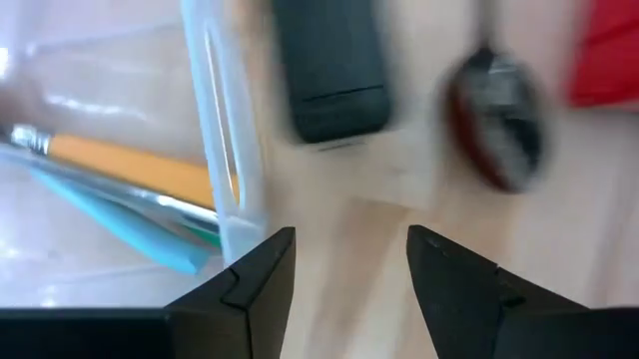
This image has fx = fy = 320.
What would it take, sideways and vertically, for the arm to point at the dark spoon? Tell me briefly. About 59 mm right and 39 mm up.
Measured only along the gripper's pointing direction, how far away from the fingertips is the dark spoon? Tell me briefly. Something like 35 mm.
